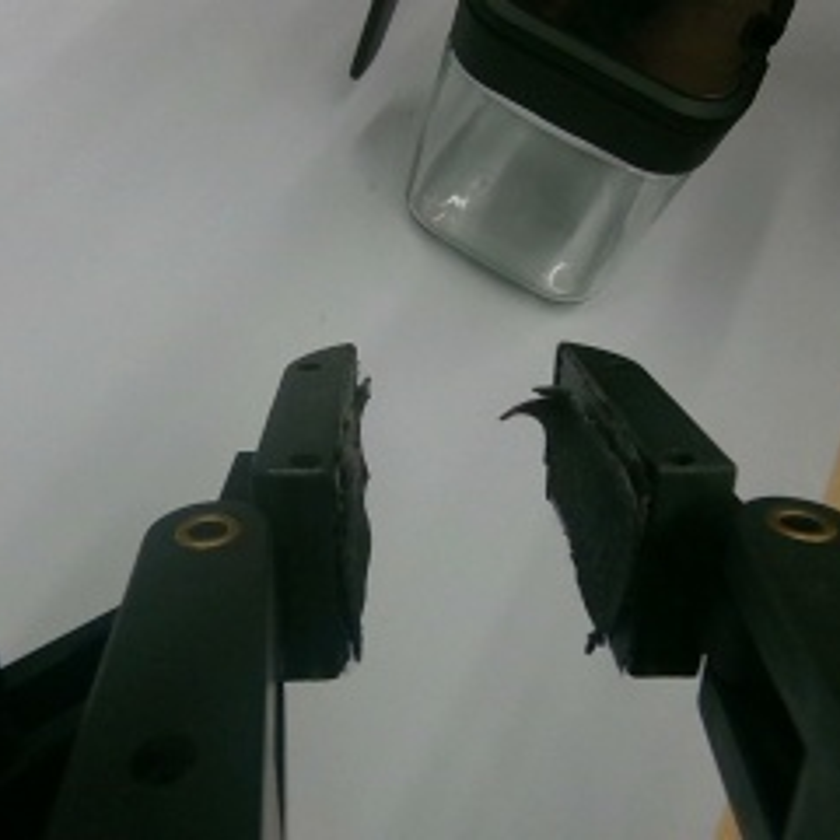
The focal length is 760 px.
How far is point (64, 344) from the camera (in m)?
0.210
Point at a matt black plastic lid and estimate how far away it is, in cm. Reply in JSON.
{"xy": [635, 71], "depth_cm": 16.8}
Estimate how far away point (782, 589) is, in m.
0.065
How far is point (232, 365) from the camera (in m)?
0.217
